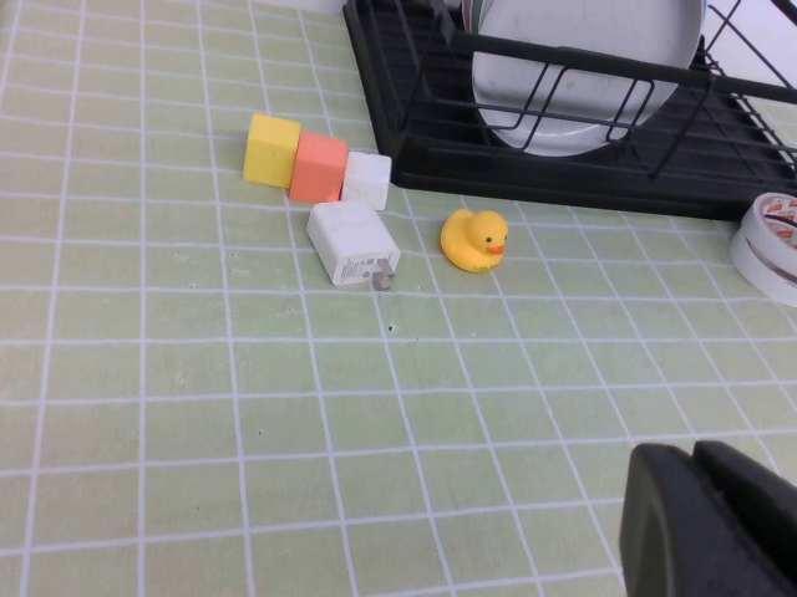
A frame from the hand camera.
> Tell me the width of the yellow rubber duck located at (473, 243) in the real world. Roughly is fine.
It's about 5 cm across.
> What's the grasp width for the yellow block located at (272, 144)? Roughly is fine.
Around 3 cm, I'd say.
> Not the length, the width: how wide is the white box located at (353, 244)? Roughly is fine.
It measures about 5 cm.
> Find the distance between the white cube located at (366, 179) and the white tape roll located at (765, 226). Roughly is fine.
About 33 cm.
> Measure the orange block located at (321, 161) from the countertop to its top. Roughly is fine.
It's 4 cm tall.
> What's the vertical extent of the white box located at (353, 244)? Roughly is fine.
It's 3 cm tall.
